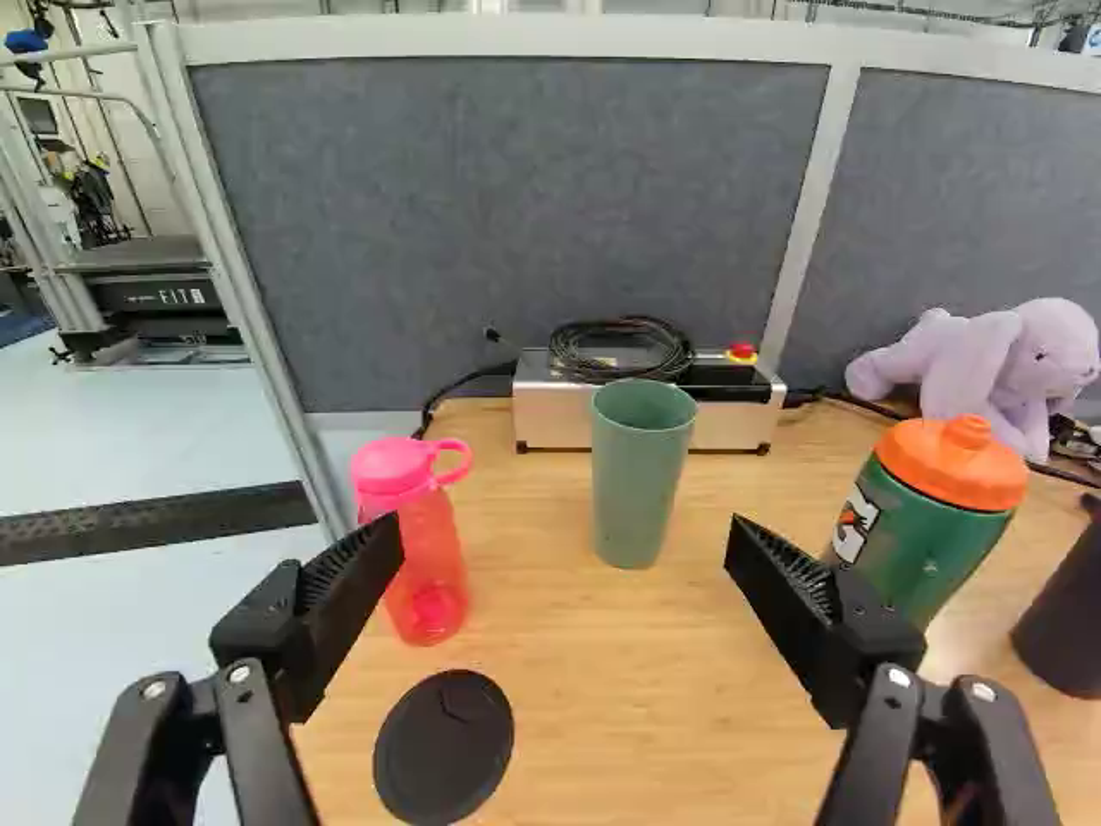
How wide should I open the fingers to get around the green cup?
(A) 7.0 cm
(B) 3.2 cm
(A)
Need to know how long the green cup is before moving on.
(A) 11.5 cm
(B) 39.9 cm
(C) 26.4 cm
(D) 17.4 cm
(D)
